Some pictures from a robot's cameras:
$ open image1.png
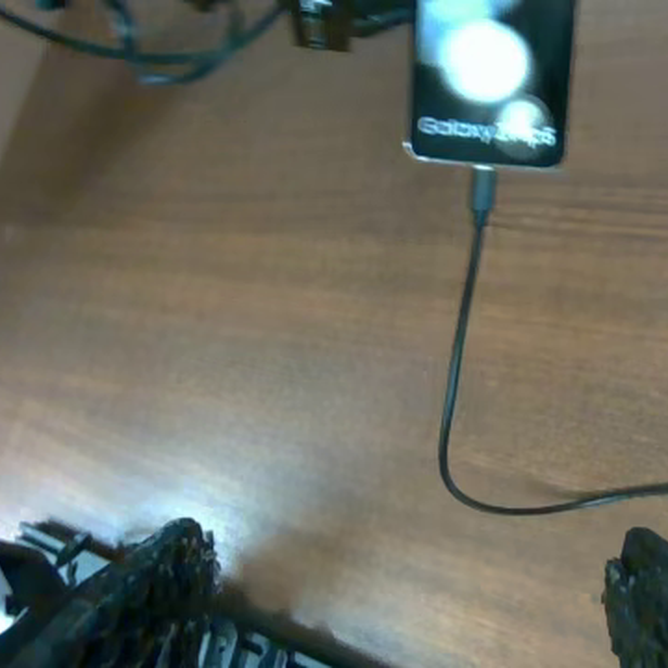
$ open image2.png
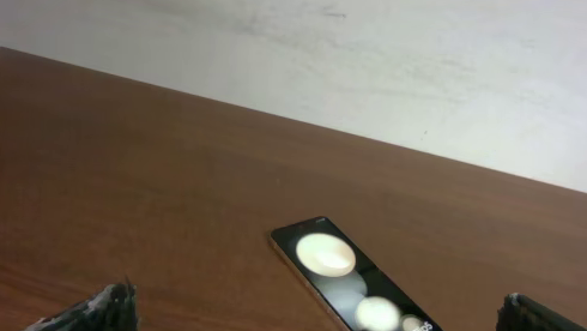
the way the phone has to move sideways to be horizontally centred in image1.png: left.
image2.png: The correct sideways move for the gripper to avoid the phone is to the left.
